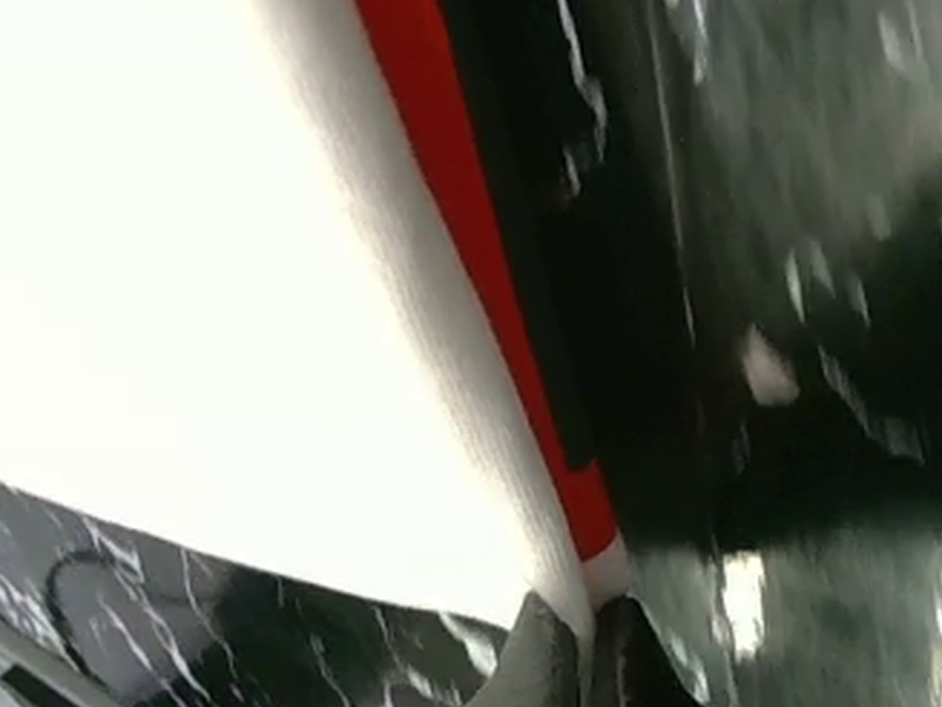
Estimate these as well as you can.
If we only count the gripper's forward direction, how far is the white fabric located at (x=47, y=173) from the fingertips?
The white fabric located at (x=47, y=173) is 2.0 inches ahead.
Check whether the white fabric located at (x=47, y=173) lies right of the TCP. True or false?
False.
